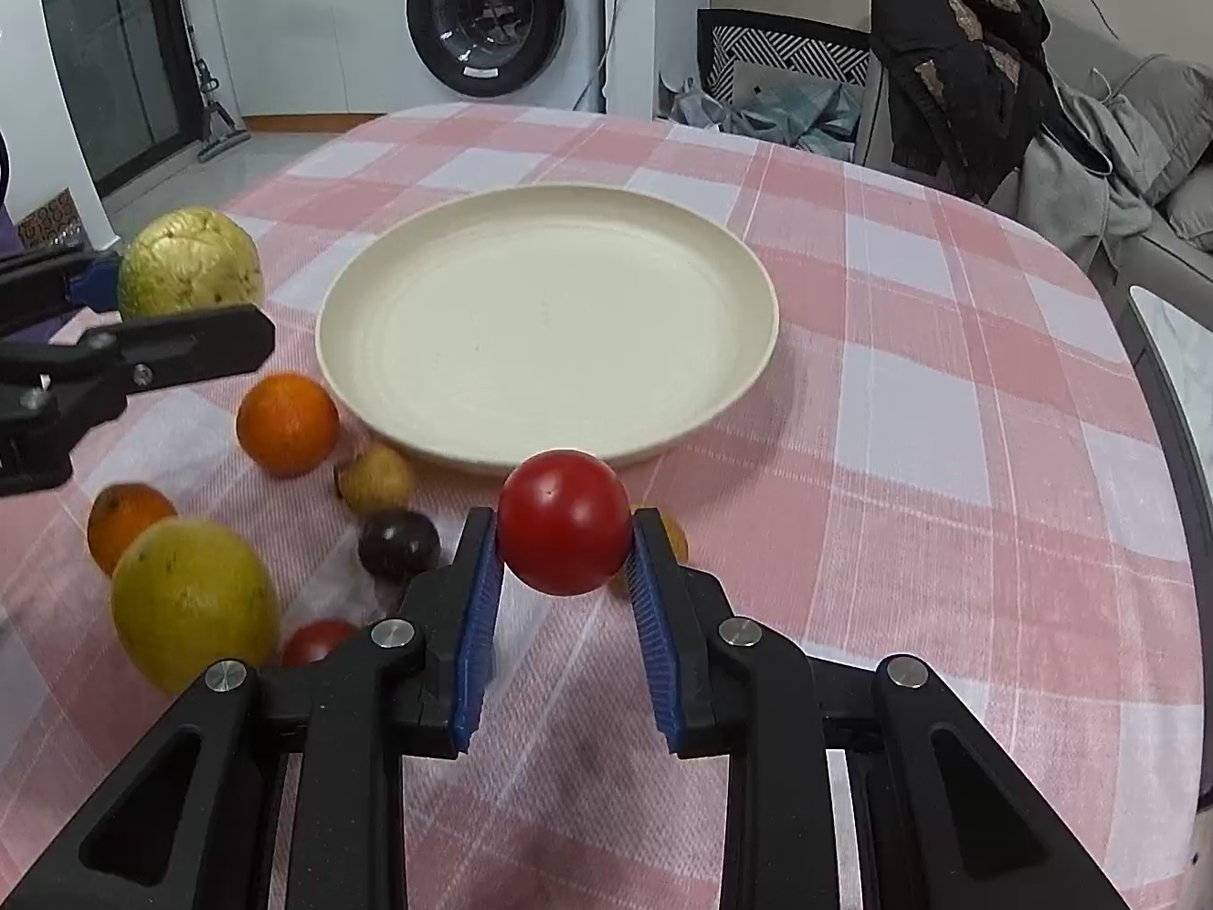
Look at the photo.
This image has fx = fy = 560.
From the viewpoint of someone standing in front of the camera but facing away from the lens, on which side, right or left, does the big yellow fruit near (188, 259) sit relative to the small red tomato near (564, 519)? Answer in JSON. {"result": "left"}
If you scanned the image starting at its left edge, which would you reach last, the big yellow fruit near (188, 259) or the small red tomato near (564, 519)? Answer in JSON. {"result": "the small red tomato"}
Which is nearer to bumping into the bottom border of the picture: the big yellow fruit near (188, 259) or the small red tomato near (564, 519)? Answer in JSON. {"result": "the small red tomato"}
